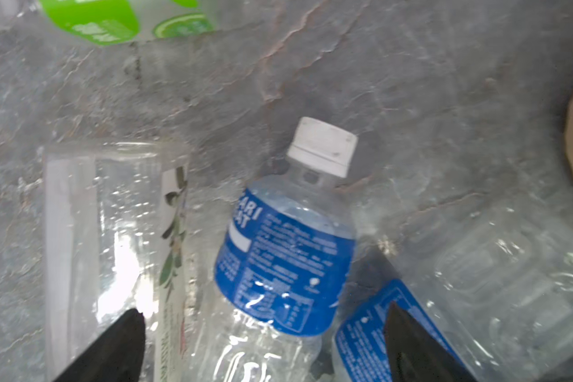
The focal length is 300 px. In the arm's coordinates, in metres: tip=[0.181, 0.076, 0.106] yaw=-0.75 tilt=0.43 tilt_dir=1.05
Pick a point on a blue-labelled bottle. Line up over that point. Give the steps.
Blue-labelled bottle: pixel (283, 261)
Where the gripper would land: (270, 271)
Error right in the image ≈ 0.007 m
Error up in the image ≈ 0.005 m
Image right, in the arm's axes = (cos(yaw), sin(yaw)) = (cos(-0.75), sin(-0.75)) = (0.732, -0.682)
Image up, in the arm's axes = (-sin(yaw), cos(yaw)) = (0.682, 0.732)
Move = error right · image right + error up · image up = 0.007 · (0.732, -0.682) + 0.005 · (0.682, 0.732) = (0.009, -0.001) m
New position = tip + move = (0.181, 0.076) + (0.009, -0.001) = (0.190, 0.075) m
Length of the move = √(0.009² + (-0.001)²) = 0.009 m
Lined up before moving (within 0.02 m)? 0.009 < 0.02, so yes
